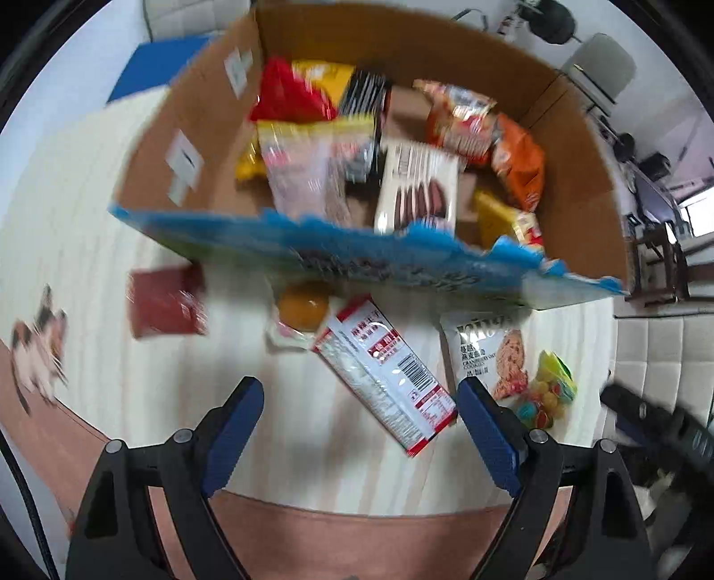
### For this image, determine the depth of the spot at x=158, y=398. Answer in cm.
About 19.4 centimeters

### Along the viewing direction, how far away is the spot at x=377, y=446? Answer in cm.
About 20.9 centimeters

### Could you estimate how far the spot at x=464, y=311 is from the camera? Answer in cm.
About 22.5 centimeters

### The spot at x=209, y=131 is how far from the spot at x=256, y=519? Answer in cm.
About 35.5 centimeters

